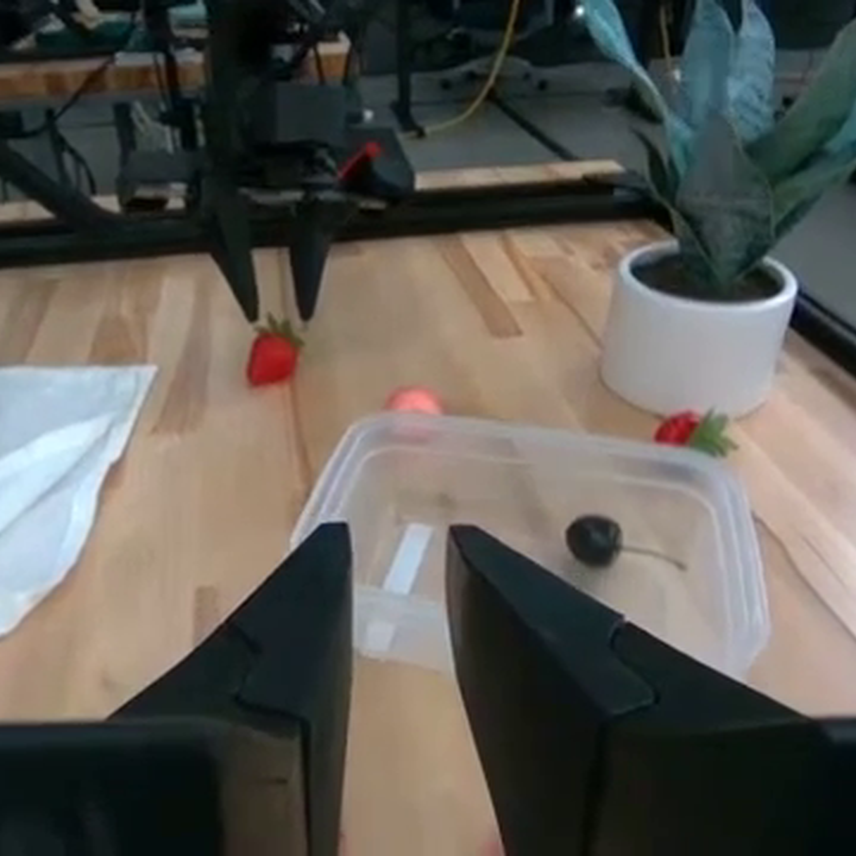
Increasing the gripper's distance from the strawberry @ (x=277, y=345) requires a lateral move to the right.
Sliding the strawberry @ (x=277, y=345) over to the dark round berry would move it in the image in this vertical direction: down.
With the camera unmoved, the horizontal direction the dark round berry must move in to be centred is left.
